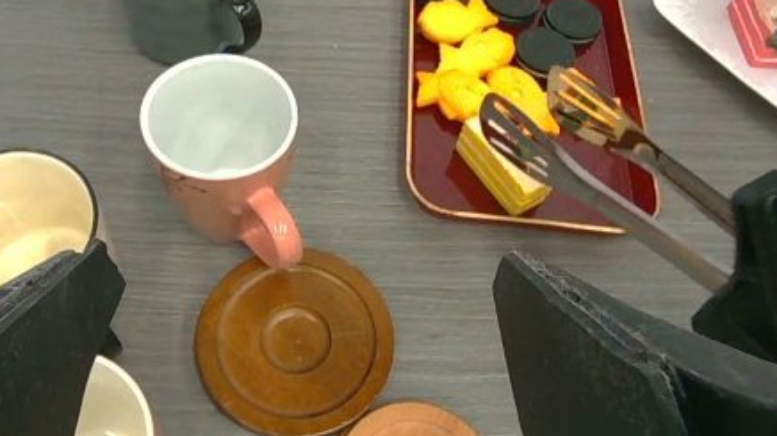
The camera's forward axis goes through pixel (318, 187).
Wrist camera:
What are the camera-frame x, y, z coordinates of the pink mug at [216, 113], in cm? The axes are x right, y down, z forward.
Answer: -6.0, -4.4, 41.2
